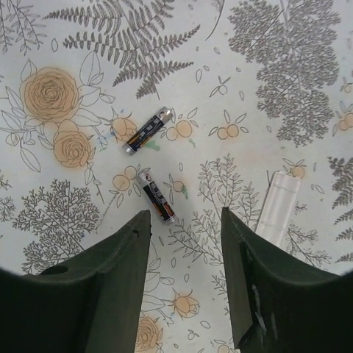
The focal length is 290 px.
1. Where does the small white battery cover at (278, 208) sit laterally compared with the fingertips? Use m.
0.071 m to the right.
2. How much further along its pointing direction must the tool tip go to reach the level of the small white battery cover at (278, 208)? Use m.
0.045 m or so.
